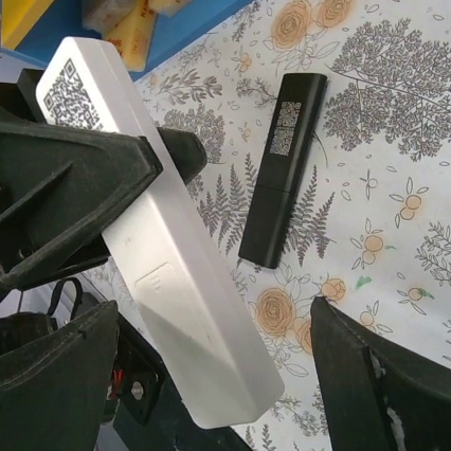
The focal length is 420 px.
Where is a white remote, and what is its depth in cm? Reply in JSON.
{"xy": [210, 344], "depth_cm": 14.5}
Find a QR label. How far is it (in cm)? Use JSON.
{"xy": [68, 103], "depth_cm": 15.2}
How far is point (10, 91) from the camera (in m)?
0.20
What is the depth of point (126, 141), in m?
0.13
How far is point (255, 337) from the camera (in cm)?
14.8
